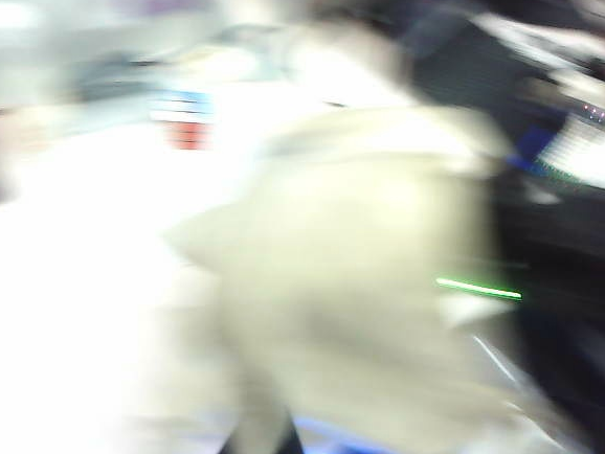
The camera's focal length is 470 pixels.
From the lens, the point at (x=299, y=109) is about 78.8 cm away.
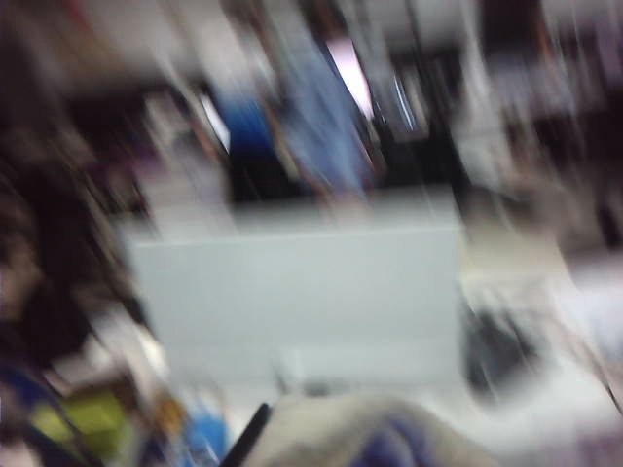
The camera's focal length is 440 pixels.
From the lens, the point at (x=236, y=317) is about 77.2 cm away.
